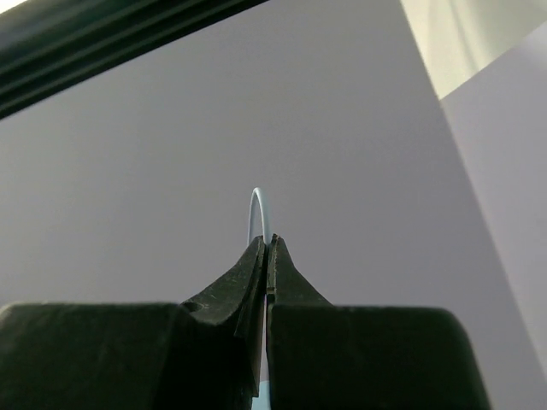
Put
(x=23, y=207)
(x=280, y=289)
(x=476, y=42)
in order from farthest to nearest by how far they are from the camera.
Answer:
1. (x=23, y=207)
2. (x=476, y=42)
3. (x=280, y=289)

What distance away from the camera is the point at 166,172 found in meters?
0.681

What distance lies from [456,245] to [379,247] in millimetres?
154

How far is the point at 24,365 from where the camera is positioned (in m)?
0.031

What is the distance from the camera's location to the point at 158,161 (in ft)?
2.230

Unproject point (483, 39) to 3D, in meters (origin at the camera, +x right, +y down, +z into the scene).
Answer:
(0.388, -0.313, 0.635)

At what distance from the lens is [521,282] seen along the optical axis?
624 millimetres

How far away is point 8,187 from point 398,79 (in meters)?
0.837

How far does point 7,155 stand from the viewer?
0.692 meters

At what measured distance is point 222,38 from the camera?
2.128 feet

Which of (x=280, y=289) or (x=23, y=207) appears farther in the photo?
(x=23, y=207)

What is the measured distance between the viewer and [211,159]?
0.675 m

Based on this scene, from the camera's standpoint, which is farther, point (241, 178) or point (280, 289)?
point (241, 178)

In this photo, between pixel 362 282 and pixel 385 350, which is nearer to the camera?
pixel 385 350

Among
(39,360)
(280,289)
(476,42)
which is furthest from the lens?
(476,42)

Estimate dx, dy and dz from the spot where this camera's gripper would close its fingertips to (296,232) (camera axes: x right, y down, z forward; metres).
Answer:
(0.038, 0.042, 0.544)

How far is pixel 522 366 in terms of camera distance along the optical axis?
2.156ft

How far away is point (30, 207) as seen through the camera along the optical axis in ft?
2.298

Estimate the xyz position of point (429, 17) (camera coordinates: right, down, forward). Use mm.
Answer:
(310, -386, 691)

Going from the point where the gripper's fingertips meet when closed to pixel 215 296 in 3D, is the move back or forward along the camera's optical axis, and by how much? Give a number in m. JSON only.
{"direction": "back", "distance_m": 0.067}

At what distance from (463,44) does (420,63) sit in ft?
0.357

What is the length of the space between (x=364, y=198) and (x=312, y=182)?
111mm

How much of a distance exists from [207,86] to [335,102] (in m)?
0.256

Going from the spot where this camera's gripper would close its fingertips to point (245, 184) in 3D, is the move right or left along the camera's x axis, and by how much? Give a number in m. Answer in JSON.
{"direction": "left", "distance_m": 0.065}

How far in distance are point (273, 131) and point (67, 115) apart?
1.382 feet

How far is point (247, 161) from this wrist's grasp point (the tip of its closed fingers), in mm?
541

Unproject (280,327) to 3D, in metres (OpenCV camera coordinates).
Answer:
(0.000, 0.012, 0.033)
